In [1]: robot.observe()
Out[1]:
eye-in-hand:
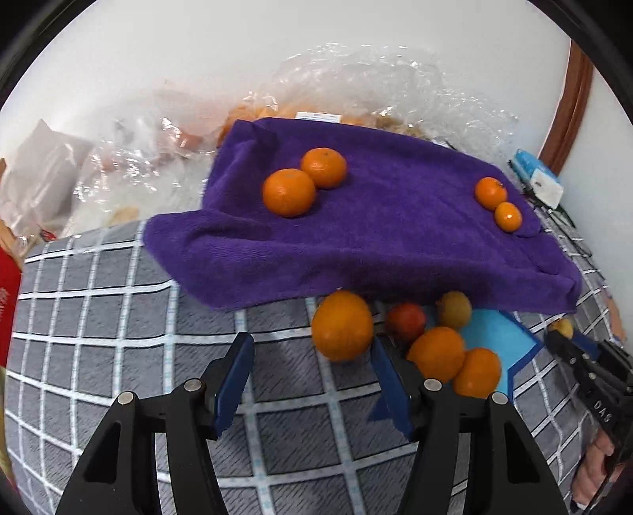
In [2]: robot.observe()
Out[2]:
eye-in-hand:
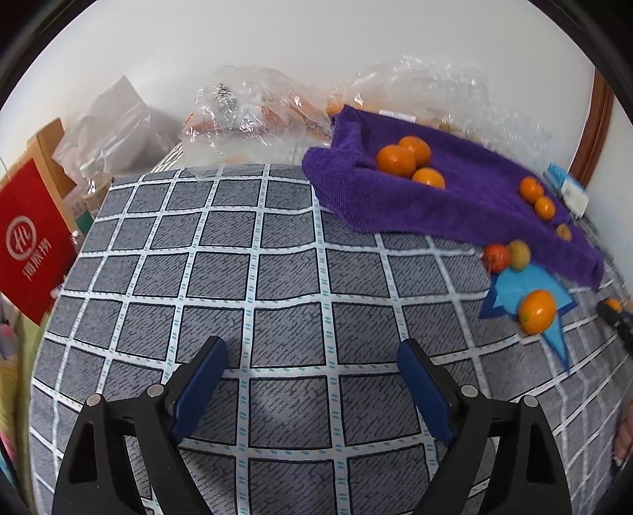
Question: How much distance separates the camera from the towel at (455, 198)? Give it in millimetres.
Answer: Roughly 147 mm.

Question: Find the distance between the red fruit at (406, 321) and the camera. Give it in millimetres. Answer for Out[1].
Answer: Roughly 121 mm.

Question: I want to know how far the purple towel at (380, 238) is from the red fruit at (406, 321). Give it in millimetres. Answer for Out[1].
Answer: Roughly 75 mm.

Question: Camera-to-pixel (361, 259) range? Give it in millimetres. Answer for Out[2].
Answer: Roughly 152 mm.

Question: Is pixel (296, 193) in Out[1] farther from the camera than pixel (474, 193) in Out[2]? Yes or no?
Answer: No.

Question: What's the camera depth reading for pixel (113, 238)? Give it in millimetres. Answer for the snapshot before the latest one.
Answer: Roughly 149 mm.

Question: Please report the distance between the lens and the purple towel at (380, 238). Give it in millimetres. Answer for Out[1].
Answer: Roughly 176 mm.

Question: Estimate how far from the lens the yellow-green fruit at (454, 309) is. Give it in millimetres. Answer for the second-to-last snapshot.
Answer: Roughly 128 mm.

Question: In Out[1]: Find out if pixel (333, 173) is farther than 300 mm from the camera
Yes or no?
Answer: No.

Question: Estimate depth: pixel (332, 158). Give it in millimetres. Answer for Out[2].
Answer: Roughly 147 mm.

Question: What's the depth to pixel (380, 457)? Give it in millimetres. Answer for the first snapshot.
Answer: Roughly 93 mm.

